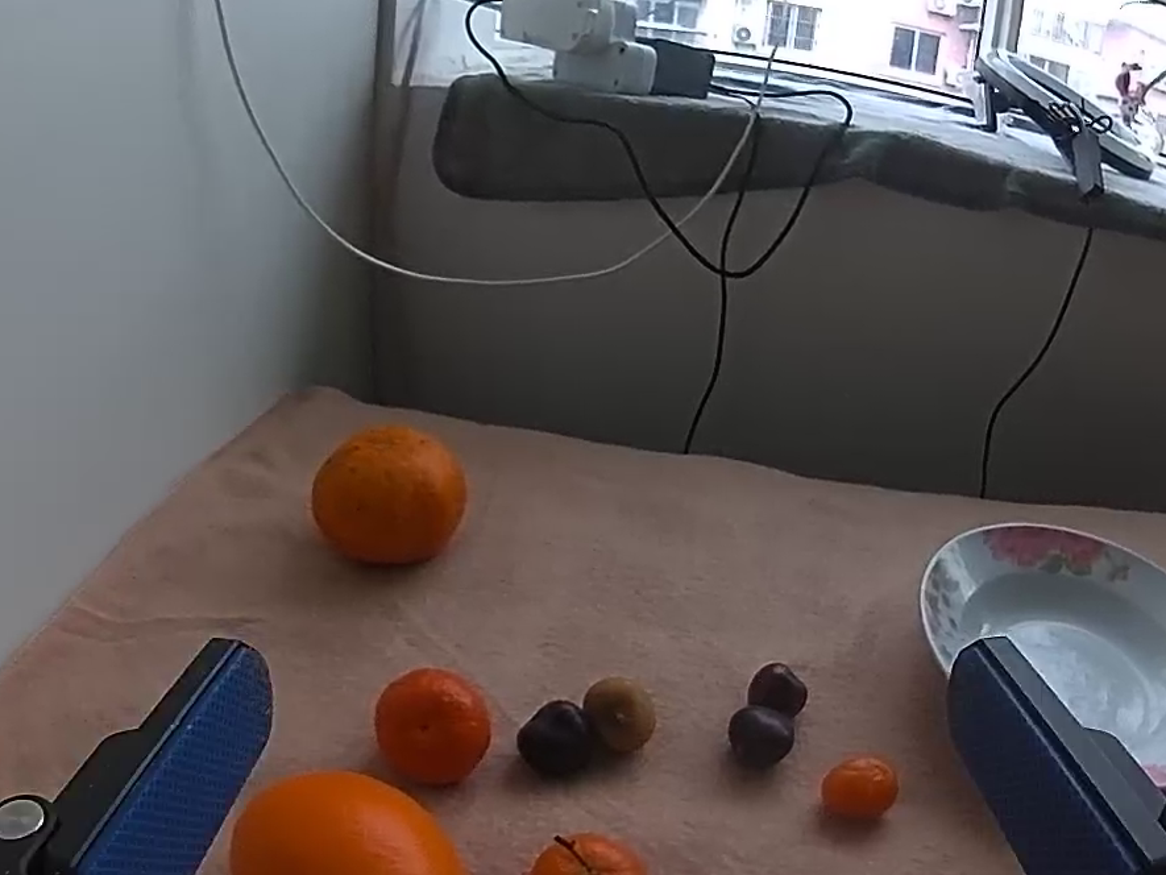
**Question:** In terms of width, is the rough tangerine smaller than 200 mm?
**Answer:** Yes

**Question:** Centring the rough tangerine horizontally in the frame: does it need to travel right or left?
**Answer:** Right

